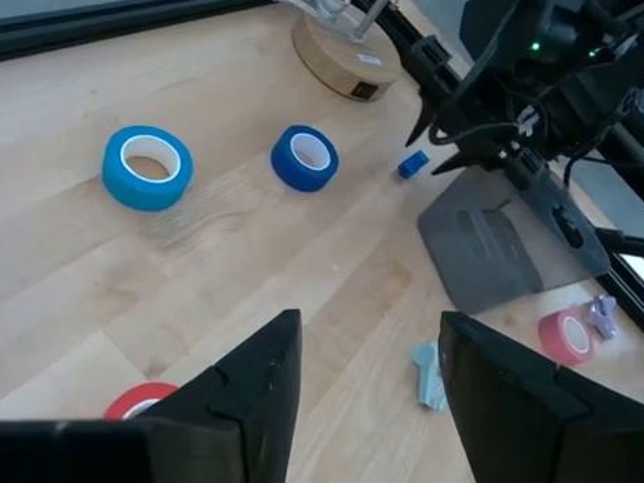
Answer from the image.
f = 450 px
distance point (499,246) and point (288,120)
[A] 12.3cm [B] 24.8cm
[B] 24.8cm
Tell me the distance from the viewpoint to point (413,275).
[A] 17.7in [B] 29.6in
[A] 17.7in
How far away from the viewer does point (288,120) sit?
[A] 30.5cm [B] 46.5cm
[B] 46.5cm
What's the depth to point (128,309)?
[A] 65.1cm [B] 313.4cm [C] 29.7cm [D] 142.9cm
[C] 29.7cm
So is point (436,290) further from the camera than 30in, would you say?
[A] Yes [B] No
[B] No
